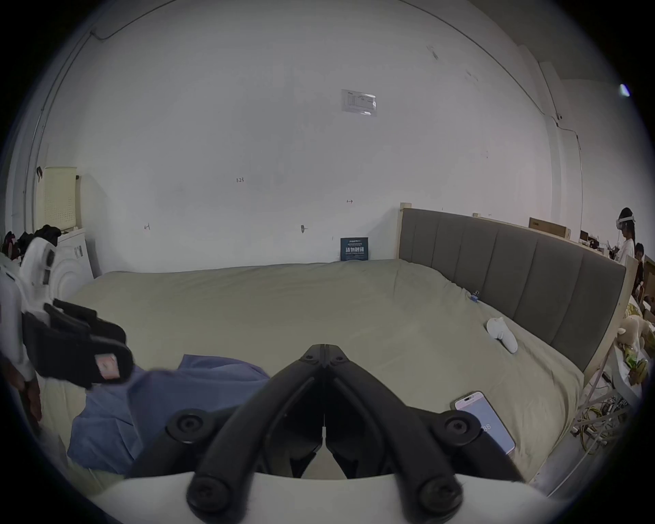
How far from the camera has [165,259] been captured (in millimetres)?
912

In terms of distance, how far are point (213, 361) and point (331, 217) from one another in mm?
925

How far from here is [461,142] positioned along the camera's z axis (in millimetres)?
1103

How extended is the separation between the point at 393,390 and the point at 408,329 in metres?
0.203

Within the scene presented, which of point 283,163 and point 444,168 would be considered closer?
point 283,163

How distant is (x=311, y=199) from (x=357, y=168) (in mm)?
326

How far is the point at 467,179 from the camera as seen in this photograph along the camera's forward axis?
3.970 ft

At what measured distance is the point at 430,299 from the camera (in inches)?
23.69

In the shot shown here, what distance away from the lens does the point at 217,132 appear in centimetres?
79.0

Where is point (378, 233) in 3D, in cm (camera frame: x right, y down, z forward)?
(31.5, -18.1, 118.2)

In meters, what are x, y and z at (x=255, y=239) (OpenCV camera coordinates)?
(-0.402, -0.126, 1.024)

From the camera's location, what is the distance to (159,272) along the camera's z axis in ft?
3.022

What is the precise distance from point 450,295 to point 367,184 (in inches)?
30.47

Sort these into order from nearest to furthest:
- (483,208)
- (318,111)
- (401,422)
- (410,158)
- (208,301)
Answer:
(401,422) < (208,301) < (318,111) < (410,158) < (483,208)

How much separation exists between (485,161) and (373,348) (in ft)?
6.121

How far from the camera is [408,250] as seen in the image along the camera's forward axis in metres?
1.030

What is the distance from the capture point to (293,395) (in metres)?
0.062

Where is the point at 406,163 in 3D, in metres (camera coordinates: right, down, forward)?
(0.506, -0.636, 1.080)

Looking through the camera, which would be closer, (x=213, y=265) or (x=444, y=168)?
(x=213, y=265)

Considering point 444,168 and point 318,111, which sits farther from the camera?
point 444,168

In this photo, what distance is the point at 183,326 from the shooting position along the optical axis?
44.7 cm

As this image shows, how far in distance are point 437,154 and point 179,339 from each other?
168.8 centimetres

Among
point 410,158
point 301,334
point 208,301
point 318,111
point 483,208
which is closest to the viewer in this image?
point 301,334
